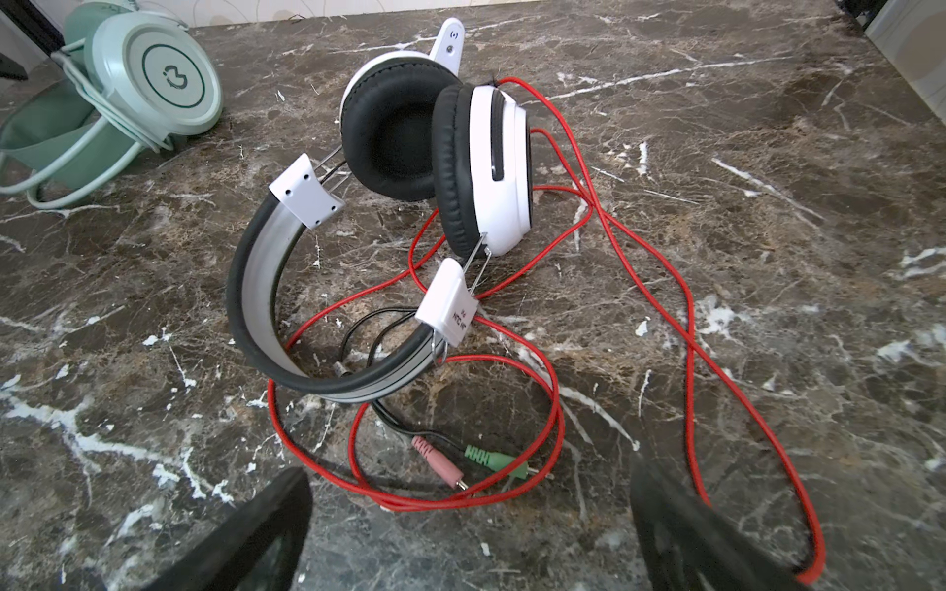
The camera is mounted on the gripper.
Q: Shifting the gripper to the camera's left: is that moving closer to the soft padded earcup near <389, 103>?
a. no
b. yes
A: b.
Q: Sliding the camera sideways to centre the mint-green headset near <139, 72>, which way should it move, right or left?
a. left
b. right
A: a.
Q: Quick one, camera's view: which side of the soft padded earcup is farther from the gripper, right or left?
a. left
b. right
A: a.
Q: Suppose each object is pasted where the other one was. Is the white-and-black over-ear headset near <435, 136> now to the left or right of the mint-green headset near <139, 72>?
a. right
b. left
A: b.
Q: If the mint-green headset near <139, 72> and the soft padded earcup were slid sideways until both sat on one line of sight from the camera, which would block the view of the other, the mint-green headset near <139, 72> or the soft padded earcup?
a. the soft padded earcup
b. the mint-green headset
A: a.
